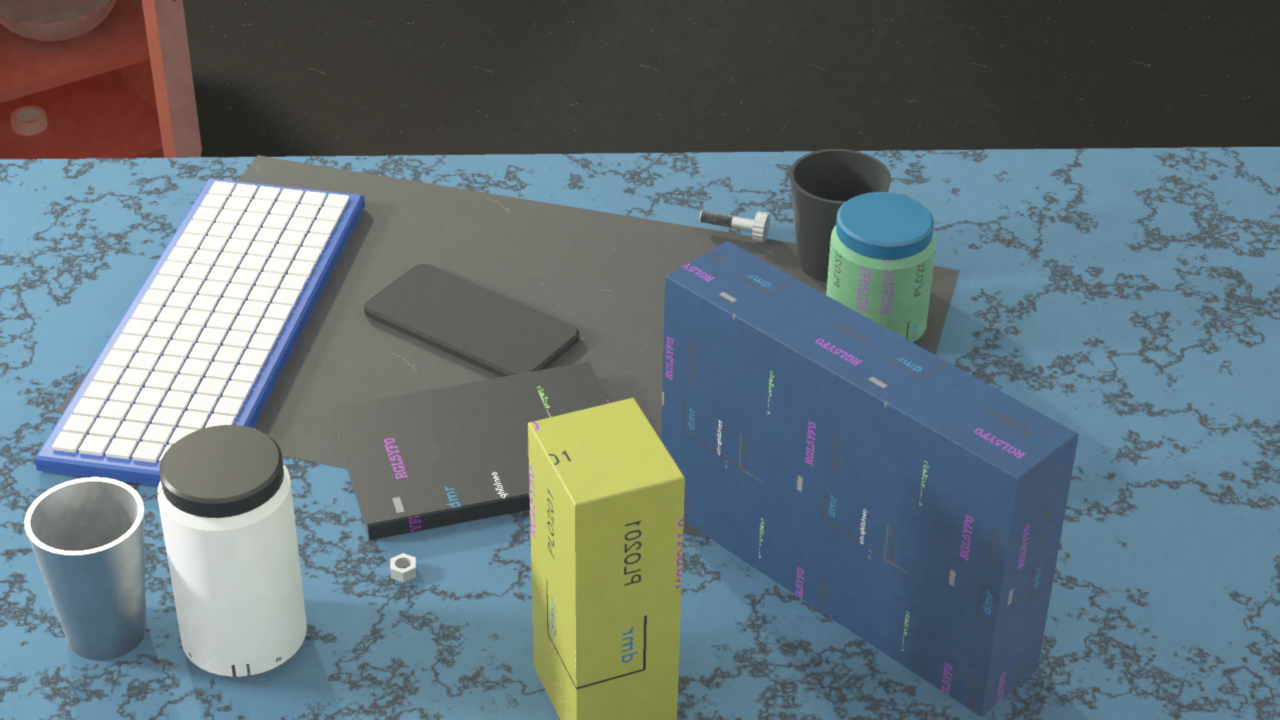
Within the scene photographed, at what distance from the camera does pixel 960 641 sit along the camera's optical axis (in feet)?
4.216

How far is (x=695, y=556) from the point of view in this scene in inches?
55.69

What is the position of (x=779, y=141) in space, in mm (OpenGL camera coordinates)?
(198, 311, -3074)

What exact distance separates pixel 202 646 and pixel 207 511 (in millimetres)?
111

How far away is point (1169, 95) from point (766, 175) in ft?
5.180

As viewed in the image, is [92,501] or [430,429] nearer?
[92,501]

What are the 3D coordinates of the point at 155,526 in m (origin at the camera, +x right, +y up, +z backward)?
(-0.321, -0.110, -1.431)

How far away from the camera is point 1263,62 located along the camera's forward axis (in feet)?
10.735

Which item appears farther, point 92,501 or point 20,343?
point 20,343

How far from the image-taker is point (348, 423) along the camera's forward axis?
1497 millimetres

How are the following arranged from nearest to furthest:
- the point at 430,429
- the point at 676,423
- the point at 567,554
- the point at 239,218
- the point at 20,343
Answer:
the point at 567,554 < the point at 676,423 < the point at 430,429 < the point at 20,343 < the point at 239,218

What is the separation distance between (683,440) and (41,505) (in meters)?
0.403

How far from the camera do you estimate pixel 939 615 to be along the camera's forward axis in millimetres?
1289

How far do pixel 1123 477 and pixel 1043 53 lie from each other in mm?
1904

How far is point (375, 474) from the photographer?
1454mm

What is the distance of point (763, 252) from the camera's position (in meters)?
1.694

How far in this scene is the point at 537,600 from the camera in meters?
1.285
